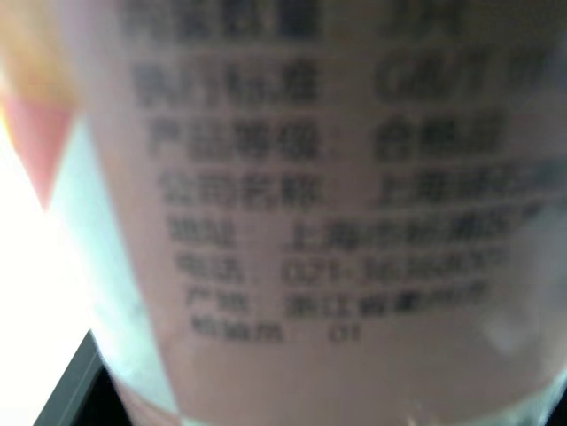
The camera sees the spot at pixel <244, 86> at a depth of 31 mm.
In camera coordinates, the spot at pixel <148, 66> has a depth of 31 mm.
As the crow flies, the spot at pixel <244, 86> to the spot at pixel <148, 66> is 9 mm.
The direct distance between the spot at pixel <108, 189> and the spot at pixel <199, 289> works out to 15 mm.
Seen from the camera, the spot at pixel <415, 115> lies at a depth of 31 mm.
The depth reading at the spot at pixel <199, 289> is 39 mm.
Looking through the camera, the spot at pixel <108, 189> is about 37 mm away.
